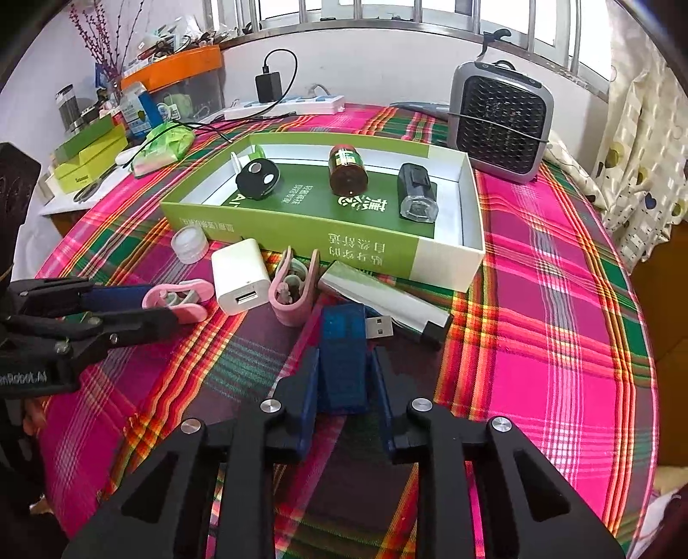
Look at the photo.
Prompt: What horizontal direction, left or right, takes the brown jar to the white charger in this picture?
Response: Left

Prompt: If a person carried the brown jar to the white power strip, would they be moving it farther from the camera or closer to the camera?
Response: Farther

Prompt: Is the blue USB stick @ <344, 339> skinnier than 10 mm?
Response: No

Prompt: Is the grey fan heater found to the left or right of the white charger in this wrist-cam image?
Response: Right

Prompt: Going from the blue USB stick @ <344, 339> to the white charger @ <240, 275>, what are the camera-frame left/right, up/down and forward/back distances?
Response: 57 mm left; 30 mm up; 22 mm forward

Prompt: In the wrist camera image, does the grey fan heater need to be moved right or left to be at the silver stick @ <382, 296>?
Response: Left

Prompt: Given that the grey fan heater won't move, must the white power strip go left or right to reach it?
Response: Right

